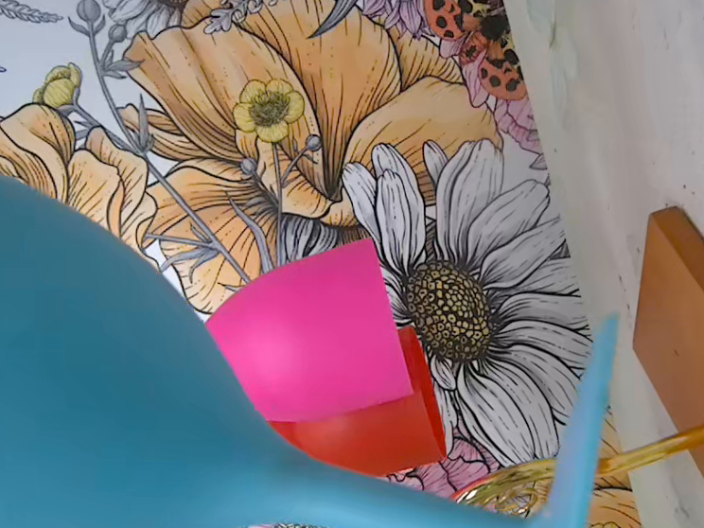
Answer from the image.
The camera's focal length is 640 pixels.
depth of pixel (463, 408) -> 63.9 cm
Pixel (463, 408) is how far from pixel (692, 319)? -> 34.9 cm
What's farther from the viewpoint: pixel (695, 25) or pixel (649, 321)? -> pixel (649, 321)
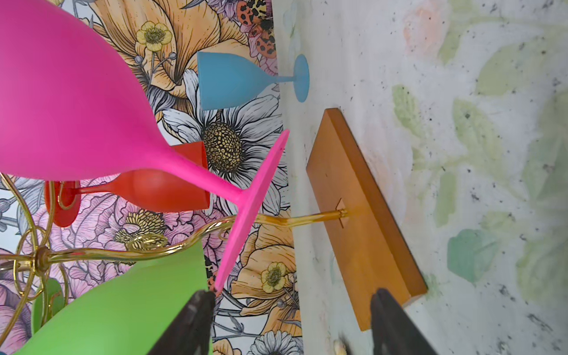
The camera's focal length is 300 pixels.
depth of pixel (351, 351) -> 43.0 cm
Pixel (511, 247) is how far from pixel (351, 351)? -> 30.5 cm
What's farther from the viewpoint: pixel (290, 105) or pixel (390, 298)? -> pixel (290, 105)
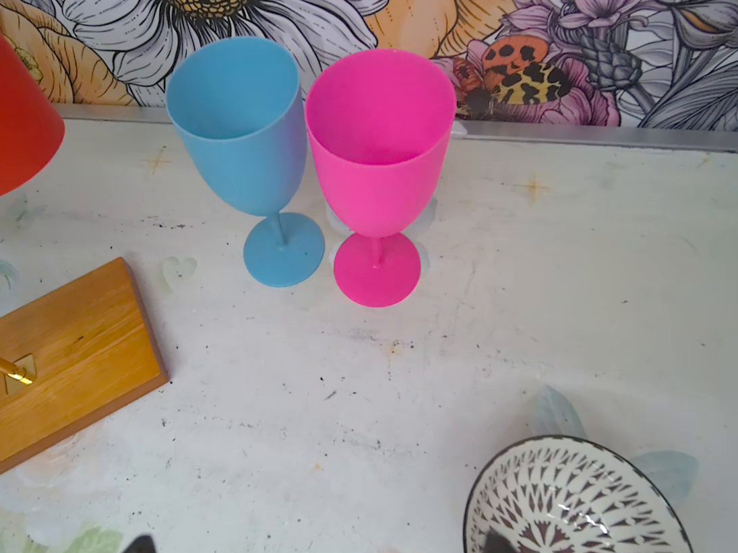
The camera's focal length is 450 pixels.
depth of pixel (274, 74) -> 29.5 cm
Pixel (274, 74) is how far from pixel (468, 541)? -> 28.8 cm
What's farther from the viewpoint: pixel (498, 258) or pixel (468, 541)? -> pixel (498, 258)
